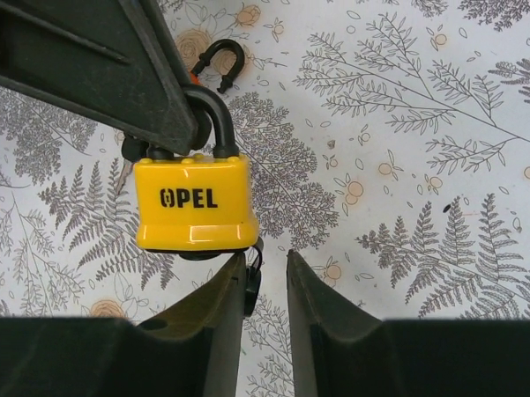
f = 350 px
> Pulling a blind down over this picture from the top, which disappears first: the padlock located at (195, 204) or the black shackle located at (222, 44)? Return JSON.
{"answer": "the black shackle"}
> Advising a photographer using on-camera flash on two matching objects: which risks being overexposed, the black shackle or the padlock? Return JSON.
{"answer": "the padlock"}
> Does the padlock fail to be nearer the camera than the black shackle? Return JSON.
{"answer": "no"}
